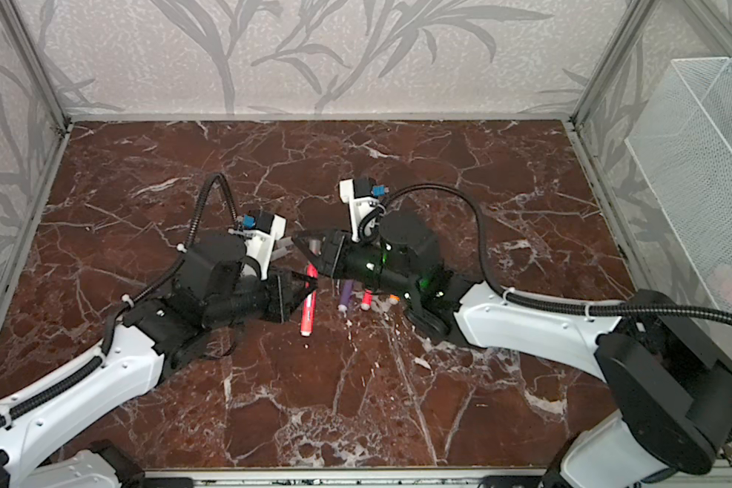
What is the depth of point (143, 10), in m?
1.063
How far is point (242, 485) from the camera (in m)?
0.785
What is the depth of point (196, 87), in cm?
121.5
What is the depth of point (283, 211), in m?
1.082
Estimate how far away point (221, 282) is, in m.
0.633
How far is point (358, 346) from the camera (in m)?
0.904
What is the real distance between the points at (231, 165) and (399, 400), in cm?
56.2
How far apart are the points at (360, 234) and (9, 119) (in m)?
0.760
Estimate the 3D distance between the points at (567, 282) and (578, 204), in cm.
19.2
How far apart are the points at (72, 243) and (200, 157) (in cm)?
30.6
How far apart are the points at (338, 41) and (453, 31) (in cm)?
23.6
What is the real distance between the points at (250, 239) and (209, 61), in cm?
55.2
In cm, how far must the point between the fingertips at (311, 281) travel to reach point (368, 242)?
10.9
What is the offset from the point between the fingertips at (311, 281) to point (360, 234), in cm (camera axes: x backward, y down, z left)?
4.9, -7.4, -6.5
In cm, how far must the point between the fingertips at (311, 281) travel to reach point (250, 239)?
12.7
